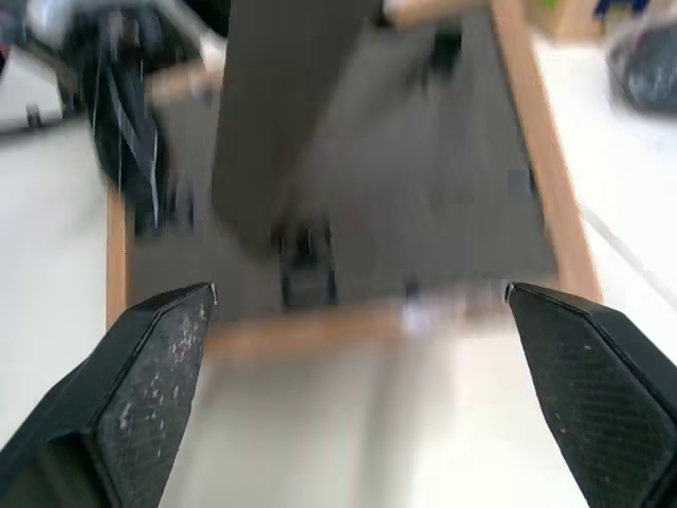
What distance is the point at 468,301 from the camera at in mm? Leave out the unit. 123
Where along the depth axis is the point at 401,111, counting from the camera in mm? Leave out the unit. 142
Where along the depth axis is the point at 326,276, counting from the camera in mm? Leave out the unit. 131
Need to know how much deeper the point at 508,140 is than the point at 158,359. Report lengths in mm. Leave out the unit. 64
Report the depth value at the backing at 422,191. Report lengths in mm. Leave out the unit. 134
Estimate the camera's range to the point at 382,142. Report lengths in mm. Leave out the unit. 140
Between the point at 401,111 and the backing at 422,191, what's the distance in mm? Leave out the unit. 30
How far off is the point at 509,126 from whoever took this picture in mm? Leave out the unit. 135
